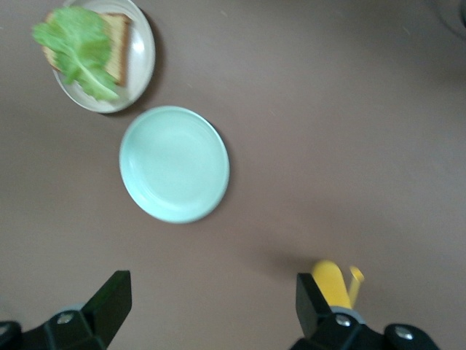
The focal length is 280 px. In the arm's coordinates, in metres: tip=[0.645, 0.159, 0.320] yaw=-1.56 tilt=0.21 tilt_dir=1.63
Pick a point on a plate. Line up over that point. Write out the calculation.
Plate: at (141, 55)
Spot straight below the gripper: (266, 187)
Offset right in the image ≈ -0.211 m
Offset up in the image ≈ 0.225 m
Image right, in the arm's axes = (cos(yaw), sin(yaw)) = (cos(-1.56), sin(-1.56)) = (0.011, -1.000)
Image up, in the arm's axes = (-sin(yaw), cos(yaw)) = (1.000, 0.011)
Move = offset right × image right + offset up × image up = -0.211 × (0.011, -1.000) + 0.225 × (1.000, 0.011) = (0.223, 0.213) m
Goal = tip + move = (0.645, 0.159) + (0.223, 0.213) = (0.868, 0.372) m
Length of the move = √(0.223² + 0.213²) = 0.308 m
Lined up before the move (within 0.02 m)? 0.308 ≥ 0.02, so no
